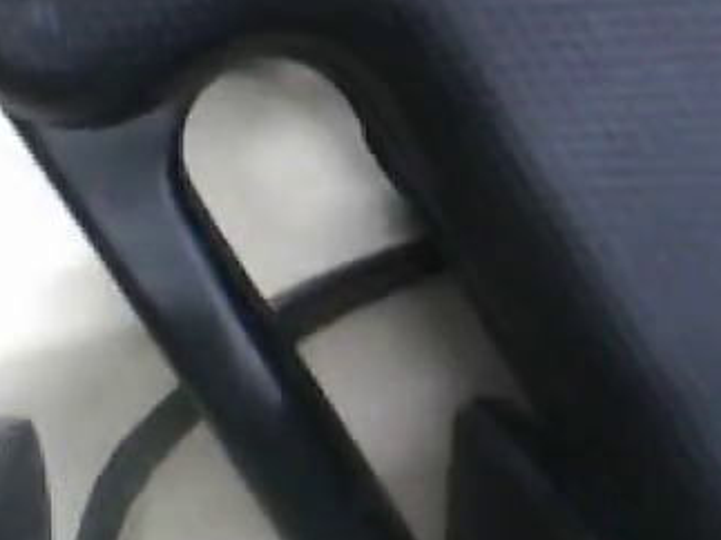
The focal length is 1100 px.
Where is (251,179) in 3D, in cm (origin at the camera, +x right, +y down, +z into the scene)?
(-1.7, -1.4, 17.4)

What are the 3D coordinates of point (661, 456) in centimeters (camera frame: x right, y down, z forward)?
(3.0, 1.9, 11.6)

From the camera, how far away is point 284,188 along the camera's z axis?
0.175 metres

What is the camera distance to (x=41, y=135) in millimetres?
127

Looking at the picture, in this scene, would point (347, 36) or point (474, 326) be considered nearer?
point (347, 36)

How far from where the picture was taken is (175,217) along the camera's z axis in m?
0.132

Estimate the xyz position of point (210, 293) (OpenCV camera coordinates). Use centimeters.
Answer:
(-1.8, 0.3, 13.4)

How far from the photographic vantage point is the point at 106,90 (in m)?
0.109

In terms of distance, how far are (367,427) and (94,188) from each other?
0.238ft

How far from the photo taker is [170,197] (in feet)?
0.433

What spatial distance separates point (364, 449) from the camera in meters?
0.184

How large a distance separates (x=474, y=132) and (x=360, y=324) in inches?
2.85

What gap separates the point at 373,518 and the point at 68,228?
0.069m

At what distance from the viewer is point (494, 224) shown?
0.381 ft

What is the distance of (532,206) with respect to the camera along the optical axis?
4.44 inches

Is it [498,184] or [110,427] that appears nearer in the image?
[498,184]

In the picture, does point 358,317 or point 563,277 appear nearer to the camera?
point 563,277

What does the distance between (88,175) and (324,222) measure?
0.055 m

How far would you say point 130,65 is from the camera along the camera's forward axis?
10.8 cm

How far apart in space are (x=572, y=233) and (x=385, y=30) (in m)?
0.028

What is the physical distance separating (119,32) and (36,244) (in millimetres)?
73
